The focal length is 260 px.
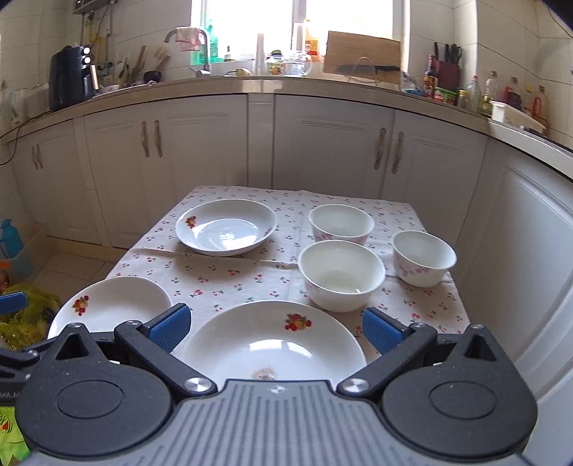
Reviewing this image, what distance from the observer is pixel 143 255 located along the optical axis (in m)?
0.42

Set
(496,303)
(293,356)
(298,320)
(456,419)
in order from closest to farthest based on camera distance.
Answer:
(456,419) < (293,356) < (298,320) < (496,303)

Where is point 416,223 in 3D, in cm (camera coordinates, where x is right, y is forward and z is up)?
(30.7, 53.3, 5.0)

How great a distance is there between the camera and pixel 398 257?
35.3 centimetres

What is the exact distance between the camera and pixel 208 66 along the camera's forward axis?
985 mm

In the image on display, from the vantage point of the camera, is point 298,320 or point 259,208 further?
point 259,208

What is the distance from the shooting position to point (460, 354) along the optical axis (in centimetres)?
6.1

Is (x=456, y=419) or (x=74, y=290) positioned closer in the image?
(x=456, y=419)

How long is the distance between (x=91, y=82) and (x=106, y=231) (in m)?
0.73

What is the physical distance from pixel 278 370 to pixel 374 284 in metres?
0.16

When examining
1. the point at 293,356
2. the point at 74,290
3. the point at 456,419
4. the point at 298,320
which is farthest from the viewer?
the point at 74,290

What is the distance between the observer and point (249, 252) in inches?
17.13

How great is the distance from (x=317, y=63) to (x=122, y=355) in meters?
1.29

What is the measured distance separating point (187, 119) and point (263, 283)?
0.70m

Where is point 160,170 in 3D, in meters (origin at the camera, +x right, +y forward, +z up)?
(-0.440, 0.913, 0.287)

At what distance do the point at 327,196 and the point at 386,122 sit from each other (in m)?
0.36

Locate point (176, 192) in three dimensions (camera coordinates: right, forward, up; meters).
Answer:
(-0.389, 0.958, 0.206)

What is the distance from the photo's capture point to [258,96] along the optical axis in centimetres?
73.2

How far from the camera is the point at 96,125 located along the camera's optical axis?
81.9 cm

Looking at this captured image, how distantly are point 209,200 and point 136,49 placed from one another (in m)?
1.21

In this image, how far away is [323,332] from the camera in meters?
0.28

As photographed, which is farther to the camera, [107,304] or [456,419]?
[107,304]

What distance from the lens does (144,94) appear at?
71.7 centimetres
